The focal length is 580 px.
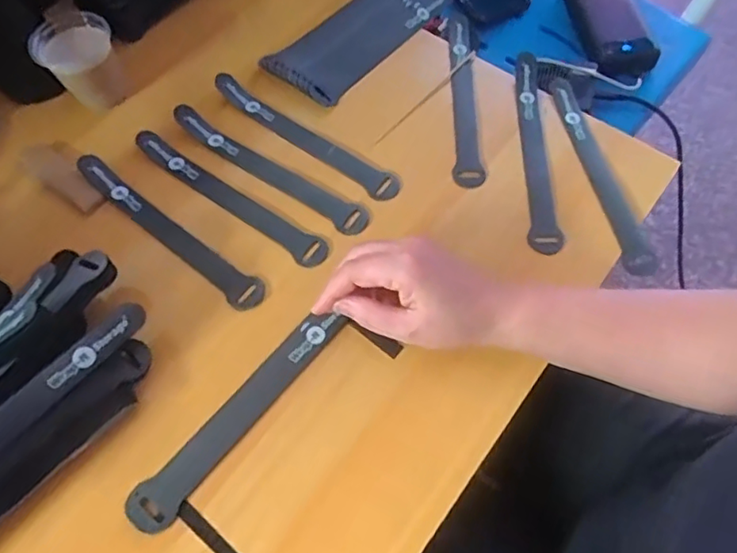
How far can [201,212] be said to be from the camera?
48.9cm

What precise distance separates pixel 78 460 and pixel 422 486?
22.5 centimetres

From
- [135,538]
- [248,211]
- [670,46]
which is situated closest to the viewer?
[135,538]

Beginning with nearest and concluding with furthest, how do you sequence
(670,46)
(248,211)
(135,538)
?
(135,538) < (248,211) < (670,46)

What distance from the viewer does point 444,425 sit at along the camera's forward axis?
0.393 meters

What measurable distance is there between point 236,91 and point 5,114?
229 mm

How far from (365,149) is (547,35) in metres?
0.368

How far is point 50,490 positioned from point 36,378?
74 mm

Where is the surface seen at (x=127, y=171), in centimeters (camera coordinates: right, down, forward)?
(-20.8, -9.2, 51.2)

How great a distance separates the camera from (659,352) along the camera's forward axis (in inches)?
14.69

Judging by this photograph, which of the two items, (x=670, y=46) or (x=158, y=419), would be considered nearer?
(x=158, y=419)

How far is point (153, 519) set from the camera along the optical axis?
1.253ft

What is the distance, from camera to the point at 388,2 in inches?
23.80

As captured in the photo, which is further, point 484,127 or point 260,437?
point 484,127

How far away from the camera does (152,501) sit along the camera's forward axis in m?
0.386

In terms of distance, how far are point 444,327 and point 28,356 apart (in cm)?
27.0

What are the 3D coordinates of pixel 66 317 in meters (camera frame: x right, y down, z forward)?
(-0.208, 0.027, 0.421)

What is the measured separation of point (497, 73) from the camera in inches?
21.61

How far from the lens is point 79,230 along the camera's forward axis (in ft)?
1.616

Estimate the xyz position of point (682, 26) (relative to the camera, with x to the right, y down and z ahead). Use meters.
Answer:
(0.403, -0.321, 0.698)

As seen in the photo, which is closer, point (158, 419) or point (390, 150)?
point (158, 419)

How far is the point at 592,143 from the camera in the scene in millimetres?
498
